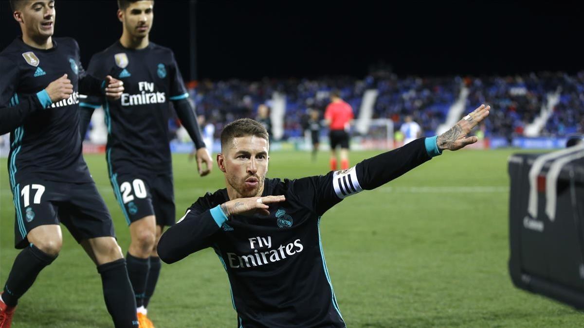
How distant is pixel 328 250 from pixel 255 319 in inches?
180

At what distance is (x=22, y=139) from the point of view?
4.16m

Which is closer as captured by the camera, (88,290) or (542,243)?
(542,243)

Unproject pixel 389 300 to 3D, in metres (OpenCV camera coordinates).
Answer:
(0.73, 1.03, 5.23)

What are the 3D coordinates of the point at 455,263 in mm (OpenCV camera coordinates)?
(1560, 953, 6648)

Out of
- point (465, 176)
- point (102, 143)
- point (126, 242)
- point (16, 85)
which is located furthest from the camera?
point (102, 143)

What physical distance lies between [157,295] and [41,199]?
187cm

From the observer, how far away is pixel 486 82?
155ft

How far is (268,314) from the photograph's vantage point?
2941mm

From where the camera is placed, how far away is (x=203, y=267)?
6.75 metres

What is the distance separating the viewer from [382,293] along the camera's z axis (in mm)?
5480

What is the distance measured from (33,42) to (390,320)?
2864 millimetres

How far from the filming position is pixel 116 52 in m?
5.01

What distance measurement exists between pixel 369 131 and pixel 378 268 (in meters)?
32.4

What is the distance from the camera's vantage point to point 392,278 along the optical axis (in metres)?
6.04

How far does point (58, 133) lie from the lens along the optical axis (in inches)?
166

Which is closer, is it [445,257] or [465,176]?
[445,257]

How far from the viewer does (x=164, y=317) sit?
488 cm

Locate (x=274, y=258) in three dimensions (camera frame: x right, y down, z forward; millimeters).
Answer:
(-76, 404, 2977)

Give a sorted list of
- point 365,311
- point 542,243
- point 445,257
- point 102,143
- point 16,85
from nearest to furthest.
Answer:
point 542,243, point 16,85, point 365,311, point 445,257, point 102,143

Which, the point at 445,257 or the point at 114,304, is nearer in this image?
the point at 114,304

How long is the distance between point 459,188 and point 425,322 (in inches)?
383

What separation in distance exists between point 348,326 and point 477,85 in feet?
145
